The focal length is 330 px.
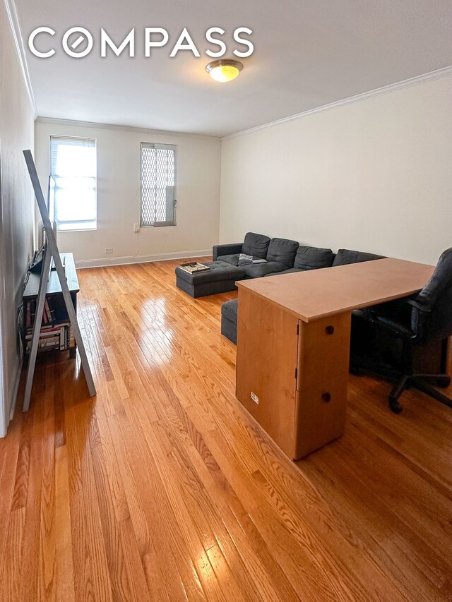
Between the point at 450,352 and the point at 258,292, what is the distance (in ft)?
8.03

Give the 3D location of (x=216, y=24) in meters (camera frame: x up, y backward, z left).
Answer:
(2.08, -2.48, 0.07)

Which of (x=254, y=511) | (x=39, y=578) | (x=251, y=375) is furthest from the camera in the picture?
(x=251, y=375)

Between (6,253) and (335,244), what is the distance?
13.0ft

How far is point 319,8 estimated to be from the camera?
87.0 inches

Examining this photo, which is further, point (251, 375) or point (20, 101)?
point (20, 101)

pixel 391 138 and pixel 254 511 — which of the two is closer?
pixel 254 511

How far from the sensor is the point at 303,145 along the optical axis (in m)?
5.01

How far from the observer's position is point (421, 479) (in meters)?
1.71

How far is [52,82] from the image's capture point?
378 cm

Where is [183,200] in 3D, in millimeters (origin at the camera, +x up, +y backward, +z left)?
(2167, -7094, 917)

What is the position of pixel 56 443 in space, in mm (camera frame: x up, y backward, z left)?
(-826, -1915, 984)

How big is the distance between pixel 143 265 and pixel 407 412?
5.51 m

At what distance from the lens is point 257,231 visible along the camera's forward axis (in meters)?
6.33

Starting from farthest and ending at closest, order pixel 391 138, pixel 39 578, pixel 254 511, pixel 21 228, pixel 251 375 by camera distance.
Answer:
pixel 391 138
pixel 21 228
pixel 251 375
pixel 254 511
pixel 39 578

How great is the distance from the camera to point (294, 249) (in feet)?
16.8

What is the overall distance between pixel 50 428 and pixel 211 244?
6.06 metres

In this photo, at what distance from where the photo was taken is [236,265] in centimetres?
532

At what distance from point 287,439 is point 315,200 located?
396cm

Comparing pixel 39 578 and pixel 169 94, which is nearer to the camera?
pixel 39 578

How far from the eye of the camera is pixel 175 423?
6.94ft

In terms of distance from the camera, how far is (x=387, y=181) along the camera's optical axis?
3.85 m

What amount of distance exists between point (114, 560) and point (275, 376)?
109 cm
